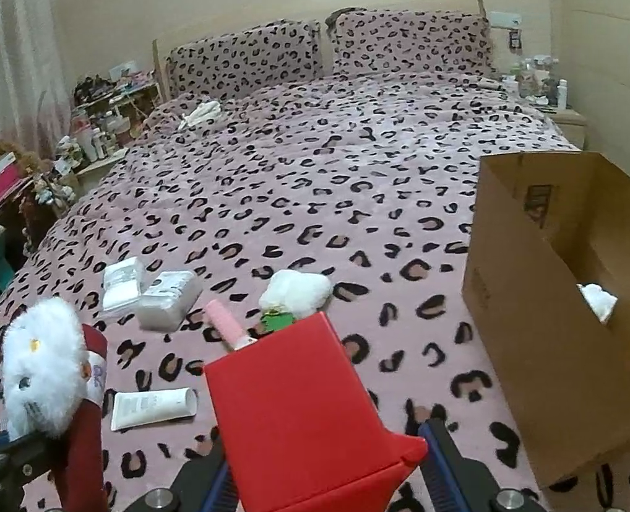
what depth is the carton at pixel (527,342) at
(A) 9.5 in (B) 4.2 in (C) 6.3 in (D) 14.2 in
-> (A)
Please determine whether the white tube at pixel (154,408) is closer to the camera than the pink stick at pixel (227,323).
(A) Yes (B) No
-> (A)
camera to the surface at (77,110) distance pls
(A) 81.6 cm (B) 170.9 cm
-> (B)
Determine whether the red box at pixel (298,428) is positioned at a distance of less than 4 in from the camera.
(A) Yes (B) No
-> (A)
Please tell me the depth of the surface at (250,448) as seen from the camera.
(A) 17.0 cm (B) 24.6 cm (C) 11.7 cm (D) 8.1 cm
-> (D)
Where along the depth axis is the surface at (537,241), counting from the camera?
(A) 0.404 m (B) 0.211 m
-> (B)
